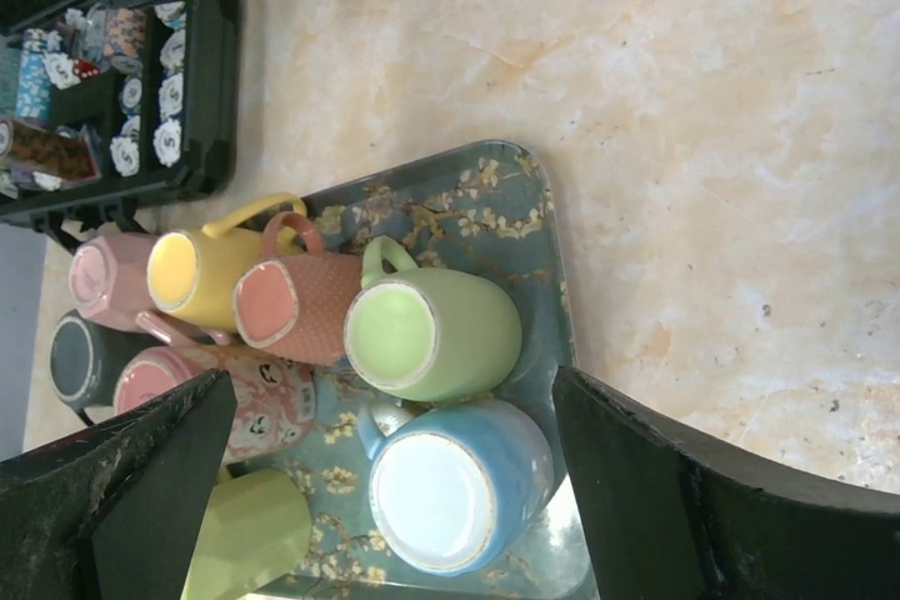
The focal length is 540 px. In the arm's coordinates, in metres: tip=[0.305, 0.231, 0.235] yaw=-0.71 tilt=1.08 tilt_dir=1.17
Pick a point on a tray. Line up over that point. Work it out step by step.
Tray: at (463, 205)
Where the gripper would land: (570, 375)
Offset right in the picture ≈ -0.067 m
Offset up in the picture ≈ 0.116 m
Picture right, in the arm's axes = (cos(yaw), sin(yaw)) = (cos(-0.71), sin(-0.71)) = (0.758, -0.652)
Picture up, in the arm's axes = (-sin(yaw), cos(yaw)) = (0.652, 0.758)
Move = offset right × picture right + offset up × picture up = -0.067 × (0.758, -0.652) + 0.116 × (0.652, 0.758) = (0.025, 0.132) m
Target = tip + move = (0.305, 0.231) + (0.025, 0.132) = (0.330, 0.363) m
Distance to move = √(0.025² + 0.132²) = 0.134 m
Lined up before moving (within 0.02 m)? 0.134 ≥ 0.02, so no
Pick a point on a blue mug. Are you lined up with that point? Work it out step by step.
Blue mug: at (463, 459)
Where the gripper would land: (570, 375)
Offset right in the picture ≈ -0.033 m
Offset up in the picture ≈ -0.041 m
Picture right, in the arm's axes = (cos(yaw), sin(yaw)) = (cos(-0.71), sin(-0.71)) = (0.758, -0.652)
Picture up, in the arm's axes = (-sin(yaw), cos(yaw)) = (0.652, 0.758)
Move = offset right × picture right + offset up × picture up = -0.033 × (0.758, -0.652) + (-0.041) × (0.652, 0.758) = (-0.052, -0.010) m
Target = tip + move = (0.305, 0.231) + (-0.052, -0.010) = (0.253, 0.221) m
Distance to move = √((-0.052)² + (-0.010)²) = 0.053 m
Lined up (within 0.02 m)? 0.053 ≥ 0.02, so no
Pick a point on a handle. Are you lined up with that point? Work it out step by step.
Handle: at (393, 250)
Where the gripper would land: (570, 375)
Offset right in the picture ≈ -0.104 m
Offset up in the picture ≈ 0.083 m
Picture right, in the arm's axes = (cos(yaw), sin(yaw)) = (cos(-0.71), sin(-0.71)) = (0.758, -0.652)
Picture up, in the arm's axes = (-sin(yaw), cos(yaw)) = (0.652, 0.758)
Move = offset right × picture right + offset up × picture up = -0.104 × (0.758, -0.652) + 0.083 × (0.652, 0.758) = (-0.025, 0.131) m
Target = tip + move = (0.305, 0.231) + (-0.025, 0.131) = (0.280, 0.362) m
Distance to move = √((-0.025)² + 0.131²) = 0.133 m
Lined up (within 0.02 m)? 0.133 ≥ 0.02, so no
